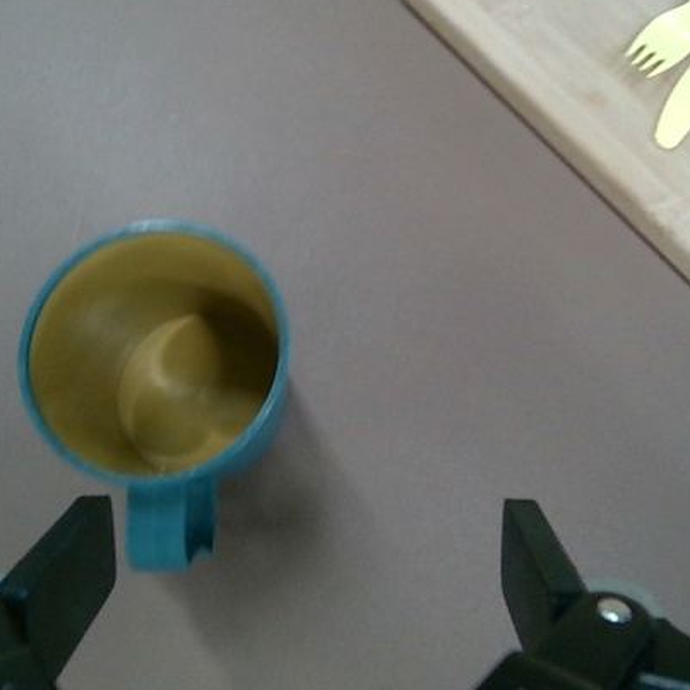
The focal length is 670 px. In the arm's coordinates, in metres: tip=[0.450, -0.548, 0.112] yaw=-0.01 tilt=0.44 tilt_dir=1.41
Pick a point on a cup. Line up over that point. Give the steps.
Cup: at (156, 343)
Going straight down, the gripper lands at: (306, 532)
Offset right in the picture ≈ -0.068 m
Offset up in the picture ≈ 0.081 m
Picture right, in the arm's axes = (cos(yaw), sin(yaw)) = (cos(-0.01), sin(-0.01)) = (1.000, -0.010)
Picture up, in the arm's axes = (-sin(yaw), cos(yaw)) = (0.010, 1.000)
Move = offset right × picture right + offset up × picture up = -0.068 × (1.000, -0.010) + 0.081 × (0.010, 1.000) = (-0.067, 0.082) m
New position = tip + move = (0.450, -0.548) + (-0.067, 0.082) = (0.383, -0.466) m
Length of the move = √((-0.067)² + 0.082²) = 0.106 m
Lined up before the move (within 0.02 m)? 0.106 ≥ 0.02, so no
